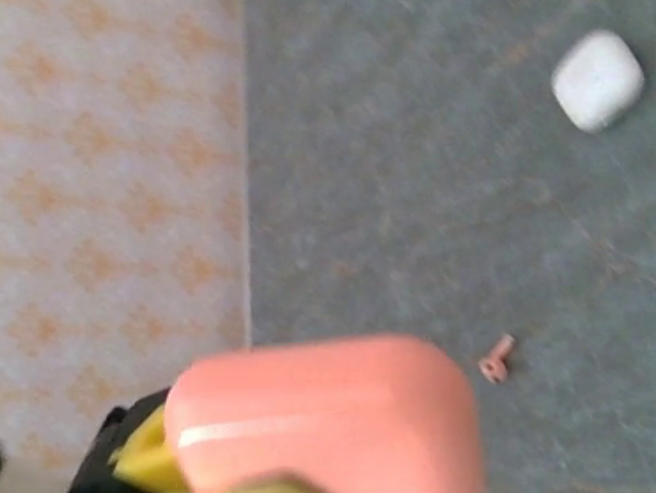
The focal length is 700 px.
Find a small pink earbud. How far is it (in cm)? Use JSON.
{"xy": [499, 359], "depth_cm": 46.4}
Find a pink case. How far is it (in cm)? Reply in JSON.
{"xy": [330, 431], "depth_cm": 11.9}
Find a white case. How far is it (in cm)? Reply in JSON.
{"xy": [596, 80], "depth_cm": 38.2}
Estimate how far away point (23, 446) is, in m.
0.740
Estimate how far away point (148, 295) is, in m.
0.815
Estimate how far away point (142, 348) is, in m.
0.810
